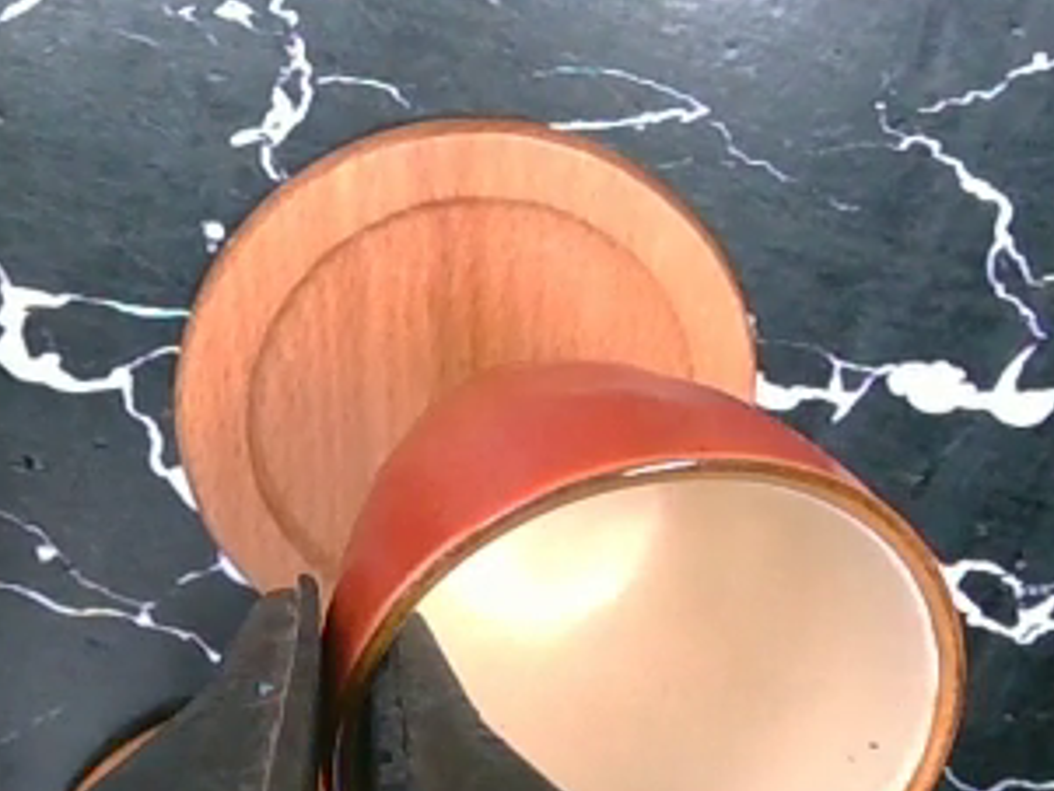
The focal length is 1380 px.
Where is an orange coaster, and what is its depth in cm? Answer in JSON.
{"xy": [442, 250], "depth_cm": 20.2}
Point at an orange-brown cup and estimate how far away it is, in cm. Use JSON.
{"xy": [660, 589], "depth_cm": 17.2}
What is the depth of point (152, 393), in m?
0.216
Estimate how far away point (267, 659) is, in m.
0.125
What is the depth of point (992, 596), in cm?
23.8
